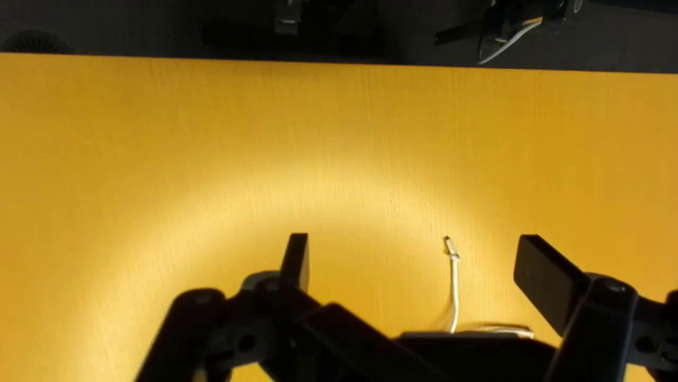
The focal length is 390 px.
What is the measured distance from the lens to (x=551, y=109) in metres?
0.47

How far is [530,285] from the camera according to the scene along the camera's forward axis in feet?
0.49

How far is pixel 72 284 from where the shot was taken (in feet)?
1.32

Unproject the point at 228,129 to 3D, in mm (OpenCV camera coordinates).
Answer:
(-117, -66, 402)

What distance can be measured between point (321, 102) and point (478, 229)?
0.25m

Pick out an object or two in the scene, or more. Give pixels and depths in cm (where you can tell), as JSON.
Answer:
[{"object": "white rope", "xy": [454, 292]}, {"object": "yellow table", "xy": [339, 132], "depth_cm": 42.6}]

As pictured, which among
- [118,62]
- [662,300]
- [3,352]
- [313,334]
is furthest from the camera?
[662,300]

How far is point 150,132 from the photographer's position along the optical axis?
0.39 metres

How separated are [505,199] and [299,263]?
1.386 feet

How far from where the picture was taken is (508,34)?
39.2cm

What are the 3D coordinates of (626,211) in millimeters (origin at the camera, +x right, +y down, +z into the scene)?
(391, 26, 532)

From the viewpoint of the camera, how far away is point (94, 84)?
1.219ft

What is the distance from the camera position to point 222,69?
39.0 cm

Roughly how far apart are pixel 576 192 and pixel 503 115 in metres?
0.15

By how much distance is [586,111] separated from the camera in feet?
1.58

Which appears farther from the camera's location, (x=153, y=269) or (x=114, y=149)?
(x=153, y=269)

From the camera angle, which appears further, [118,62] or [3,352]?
[3,352]

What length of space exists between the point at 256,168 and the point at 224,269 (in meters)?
0.12
